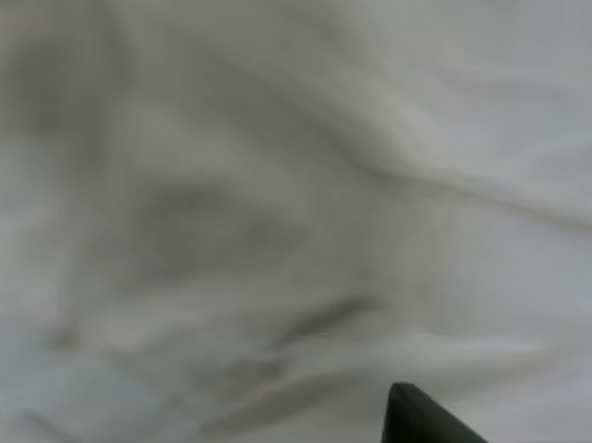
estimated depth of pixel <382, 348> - 22.1 centimeters
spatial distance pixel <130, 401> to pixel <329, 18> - 10.8 centimeters
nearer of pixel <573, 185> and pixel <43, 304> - Pixel <43, 304>
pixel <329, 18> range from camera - 16.4 centimeters
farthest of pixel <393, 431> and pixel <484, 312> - Pixel <484, 312>
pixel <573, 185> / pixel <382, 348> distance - 8.4 centimeters
